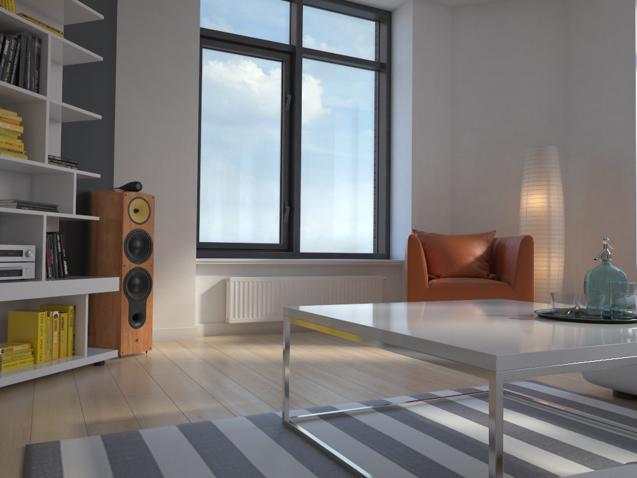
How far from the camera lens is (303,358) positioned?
11.1ft

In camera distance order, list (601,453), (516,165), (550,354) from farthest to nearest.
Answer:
(516,165), (601,453), (550,354)

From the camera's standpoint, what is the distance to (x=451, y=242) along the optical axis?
168 inches

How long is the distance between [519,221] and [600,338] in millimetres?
3832

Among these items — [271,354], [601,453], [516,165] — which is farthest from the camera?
[516,165]

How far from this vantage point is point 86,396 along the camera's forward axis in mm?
2450

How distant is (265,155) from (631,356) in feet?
12.8

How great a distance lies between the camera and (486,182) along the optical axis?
5.09 m

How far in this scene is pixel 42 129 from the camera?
114 inches

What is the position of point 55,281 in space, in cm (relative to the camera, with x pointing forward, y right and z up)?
(274, -131, -21)

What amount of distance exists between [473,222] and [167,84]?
2.93 metres

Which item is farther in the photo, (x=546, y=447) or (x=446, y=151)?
(x=446, y=151)

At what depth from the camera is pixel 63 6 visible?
10.3ft

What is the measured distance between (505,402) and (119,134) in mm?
3031

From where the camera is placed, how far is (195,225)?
13.5ft

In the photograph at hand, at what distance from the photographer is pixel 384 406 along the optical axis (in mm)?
2240

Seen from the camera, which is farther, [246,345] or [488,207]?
[488,207]

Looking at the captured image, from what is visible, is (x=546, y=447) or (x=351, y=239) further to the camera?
(x=351, y=239)

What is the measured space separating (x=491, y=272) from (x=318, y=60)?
2.46 m

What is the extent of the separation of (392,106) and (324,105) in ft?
2.22

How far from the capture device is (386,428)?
2.01 meters

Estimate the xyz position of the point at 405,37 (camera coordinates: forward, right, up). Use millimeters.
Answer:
(5120, 811, 1873)

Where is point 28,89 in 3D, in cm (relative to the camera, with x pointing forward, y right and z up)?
(282, -148, 76)
